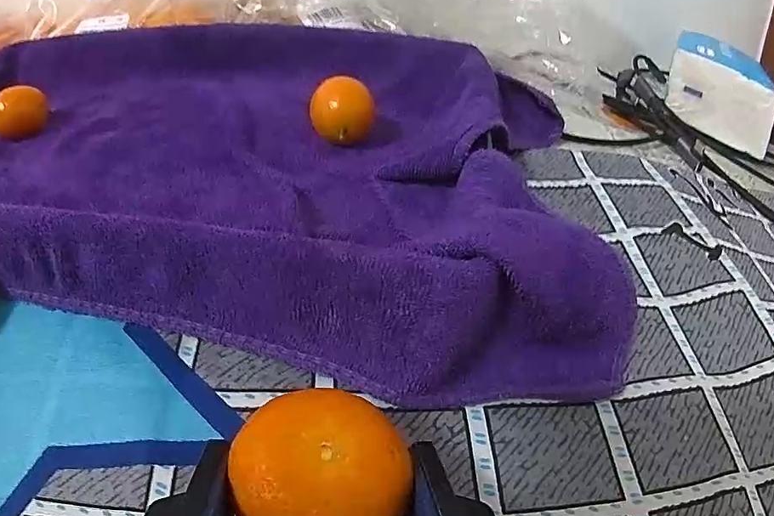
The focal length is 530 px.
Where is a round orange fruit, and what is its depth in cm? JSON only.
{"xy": [321, 477], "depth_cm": 9.6}
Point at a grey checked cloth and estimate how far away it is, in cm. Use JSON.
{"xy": [693, 509], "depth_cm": 11.4}
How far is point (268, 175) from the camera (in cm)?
21.0
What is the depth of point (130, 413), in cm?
14.4
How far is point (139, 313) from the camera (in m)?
0.161
